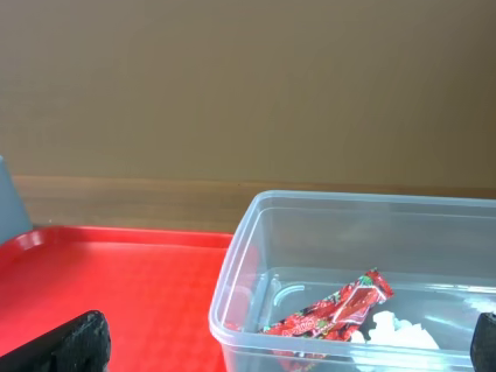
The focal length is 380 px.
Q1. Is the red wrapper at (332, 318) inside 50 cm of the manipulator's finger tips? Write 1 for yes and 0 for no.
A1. 1

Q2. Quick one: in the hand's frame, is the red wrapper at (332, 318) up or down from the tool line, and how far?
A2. down by 16.1 cm

